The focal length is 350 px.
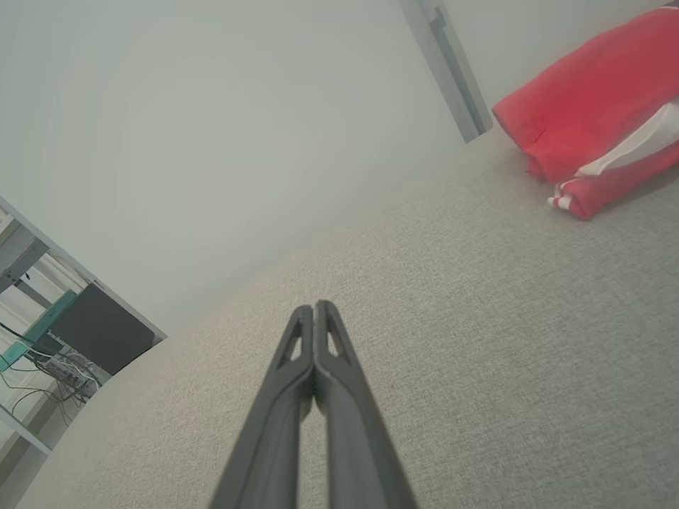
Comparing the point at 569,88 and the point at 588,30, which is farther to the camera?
the point at 588,30

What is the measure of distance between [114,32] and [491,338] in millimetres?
826

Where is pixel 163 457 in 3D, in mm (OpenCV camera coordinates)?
(-181, 209, 326)

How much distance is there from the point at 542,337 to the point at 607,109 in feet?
0.608

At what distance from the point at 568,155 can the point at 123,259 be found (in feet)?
3.092

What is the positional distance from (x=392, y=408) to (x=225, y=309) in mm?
376

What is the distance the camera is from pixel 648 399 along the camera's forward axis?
159 mm

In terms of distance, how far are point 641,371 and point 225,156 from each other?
30.04 inches

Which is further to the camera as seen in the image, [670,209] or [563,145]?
[563,145]

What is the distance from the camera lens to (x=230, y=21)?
658 millimetres

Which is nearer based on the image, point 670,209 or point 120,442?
point 670,209

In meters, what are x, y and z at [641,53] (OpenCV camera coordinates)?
(0.224, -0.149, 0.275)

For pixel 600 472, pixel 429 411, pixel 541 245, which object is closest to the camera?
pixel 600 472

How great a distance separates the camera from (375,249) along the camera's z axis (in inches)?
15.08

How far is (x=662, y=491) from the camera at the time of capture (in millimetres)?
136

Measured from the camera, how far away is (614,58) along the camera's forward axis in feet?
0.938

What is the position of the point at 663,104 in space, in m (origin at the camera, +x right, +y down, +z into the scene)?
(0.211, -0.098, 0.242)

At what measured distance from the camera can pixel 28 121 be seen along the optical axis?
702 millimetres

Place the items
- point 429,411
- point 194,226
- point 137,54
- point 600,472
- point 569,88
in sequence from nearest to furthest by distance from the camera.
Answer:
point 600,472, point 429,411, point 569,88, point 137,54, point 194,226

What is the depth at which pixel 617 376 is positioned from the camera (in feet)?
0.563

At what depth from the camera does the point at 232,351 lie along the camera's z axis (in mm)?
404

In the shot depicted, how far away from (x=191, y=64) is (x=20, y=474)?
2.271 meters

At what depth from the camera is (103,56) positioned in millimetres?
664
